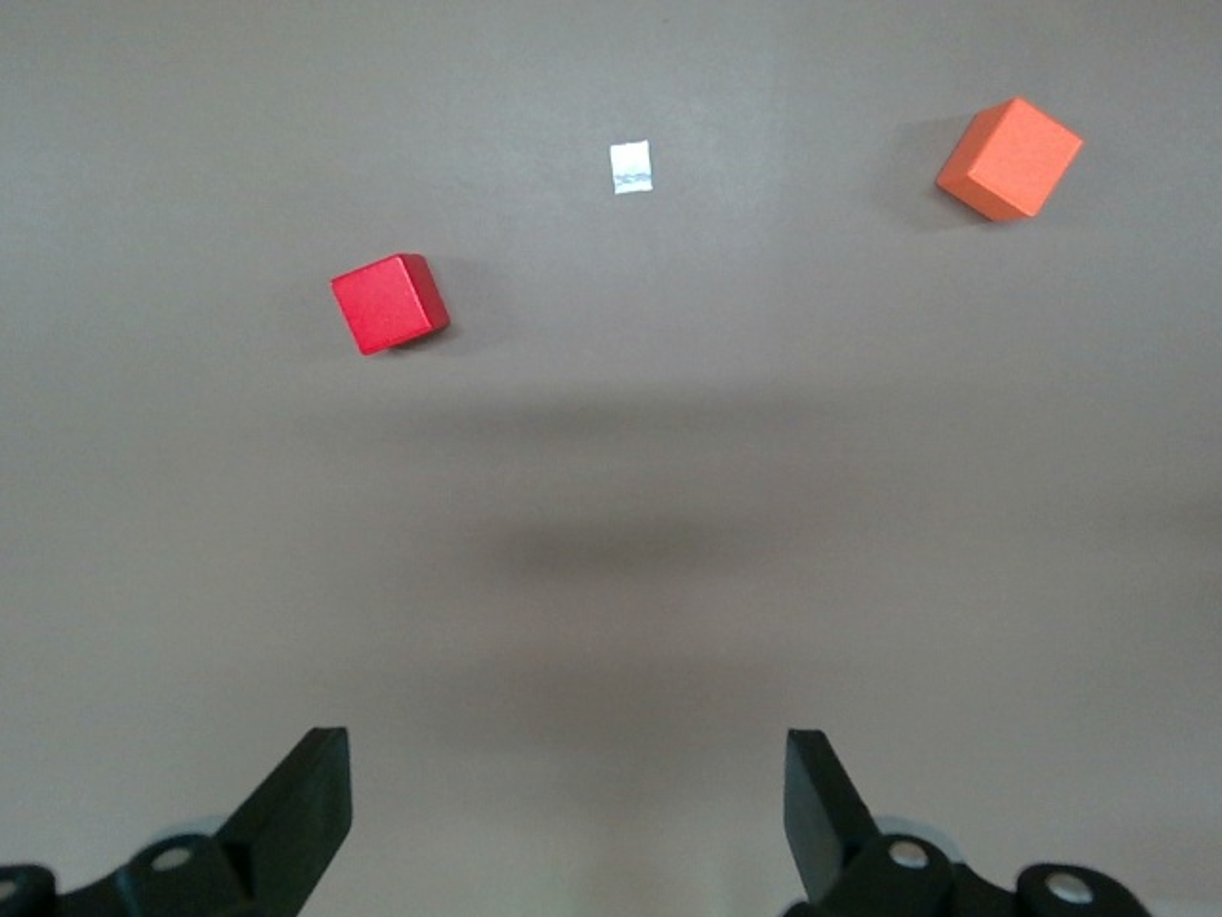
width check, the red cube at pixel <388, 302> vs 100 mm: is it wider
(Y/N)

N

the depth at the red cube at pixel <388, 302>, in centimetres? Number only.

45.2

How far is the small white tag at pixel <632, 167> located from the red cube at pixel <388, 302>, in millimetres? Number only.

178

